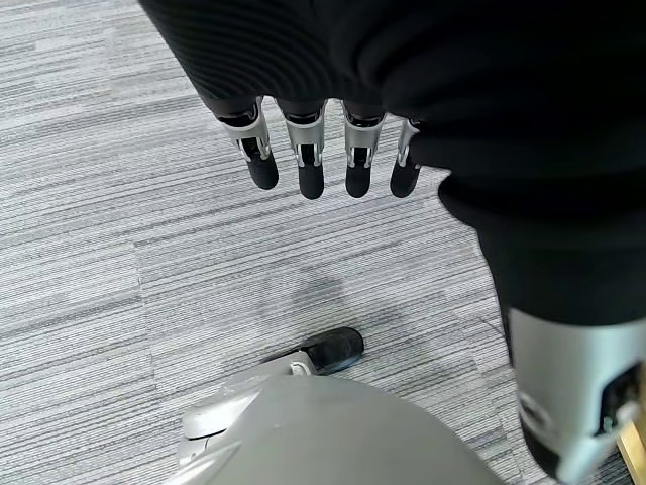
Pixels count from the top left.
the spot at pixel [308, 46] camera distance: 6.9cm.
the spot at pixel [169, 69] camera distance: 65.6cm.
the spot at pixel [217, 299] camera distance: 55.4cm.
